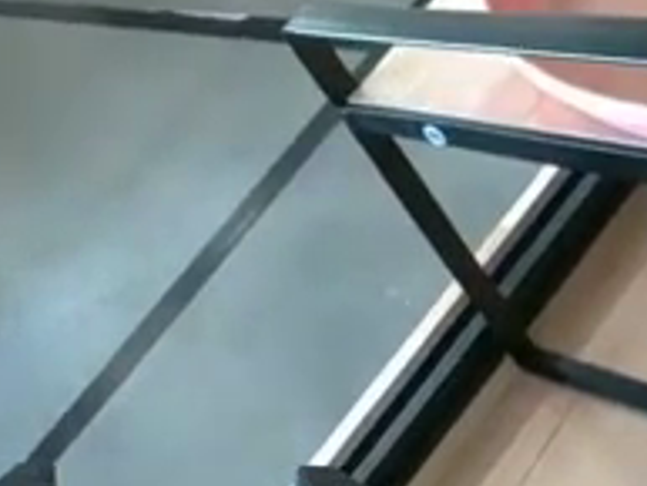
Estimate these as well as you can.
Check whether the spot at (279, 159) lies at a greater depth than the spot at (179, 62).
No.
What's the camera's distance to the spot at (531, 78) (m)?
0.29 metres.
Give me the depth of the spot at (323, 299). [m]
1.86 metres.
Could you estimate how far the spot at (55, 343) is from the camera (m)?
2.16 metres.
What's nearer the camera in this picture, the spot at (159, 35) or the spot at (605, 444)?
The spot at (605, 444).
